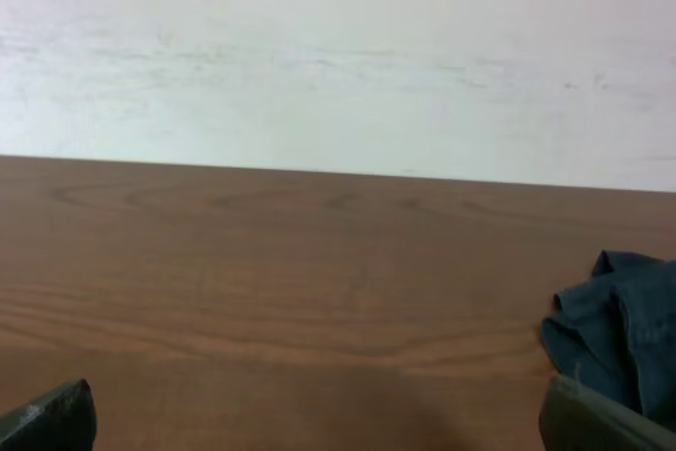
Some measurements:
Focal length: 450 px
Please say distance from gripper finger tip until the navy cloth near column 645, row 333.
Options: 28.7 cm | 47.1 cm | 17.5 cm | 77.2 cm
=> 28.7 cm
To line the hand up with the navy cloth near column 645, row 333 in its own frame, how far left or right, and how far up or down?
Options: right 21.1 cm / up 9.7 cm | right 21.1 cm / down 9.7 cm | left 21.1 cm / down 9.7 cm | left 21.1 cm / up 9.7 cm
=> right 21.1 cm / down 9.7 cm
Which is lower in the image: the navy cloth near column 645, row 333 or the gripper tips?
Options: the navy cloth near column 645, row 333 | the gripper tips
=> the gripper tips
